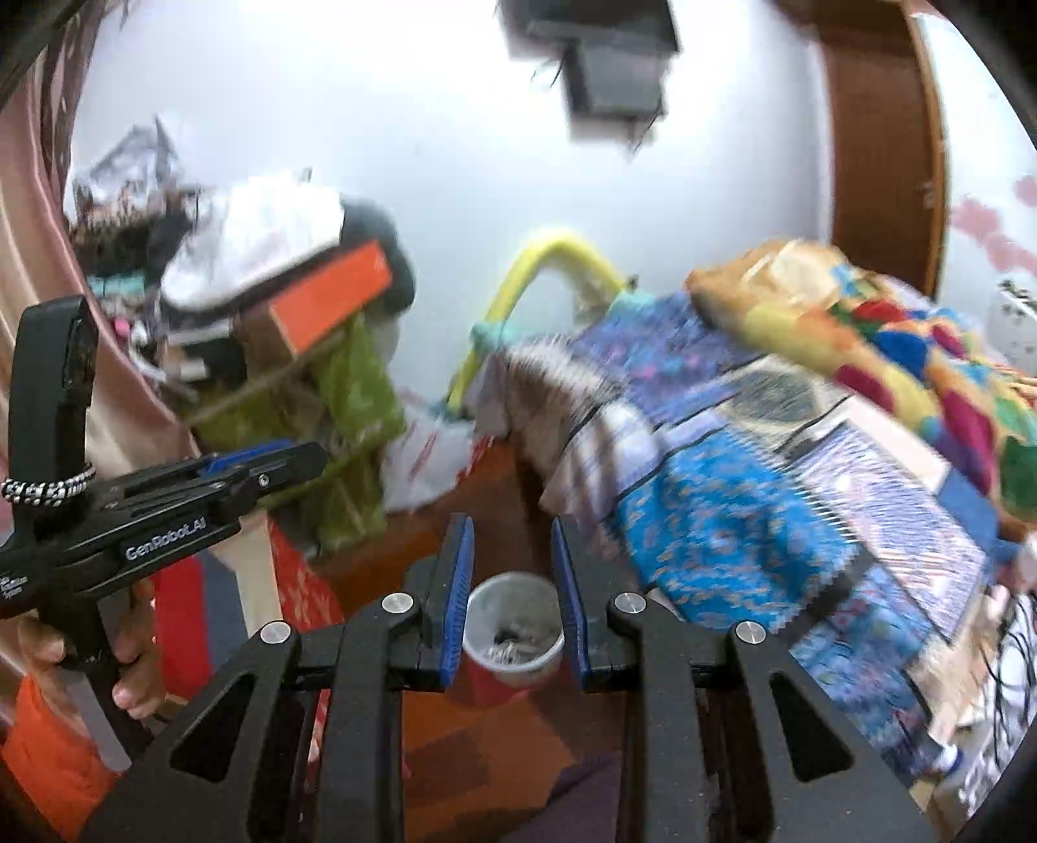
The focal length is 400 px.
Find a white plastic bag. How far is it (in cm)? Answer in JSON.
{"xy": [437, 452], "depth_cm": 108.5}
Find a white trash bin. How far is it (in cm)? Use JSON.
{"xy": [516, 601], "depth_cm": 72.2}
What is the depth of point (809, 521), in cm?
34.3
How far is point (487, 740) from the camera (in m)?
0.60
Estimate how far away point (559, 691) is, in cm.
65.9
